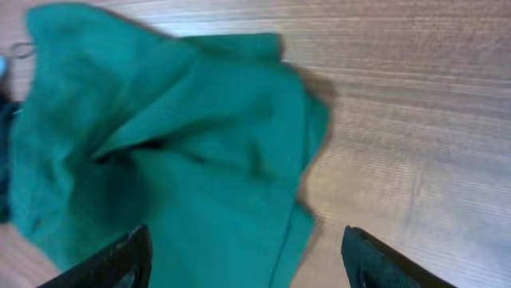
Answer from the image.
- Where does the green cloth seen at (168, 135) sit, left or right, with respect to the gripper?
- left
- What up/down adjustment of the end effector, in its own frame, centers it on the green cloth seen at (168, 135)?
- down: 4.8 centimetres
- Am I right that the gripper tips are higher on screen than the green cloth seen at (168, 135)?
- no
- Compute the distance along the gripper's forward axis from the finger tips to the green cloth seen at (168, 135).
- 21.0 centimetres
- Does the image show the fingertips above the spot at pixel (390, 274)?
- yes
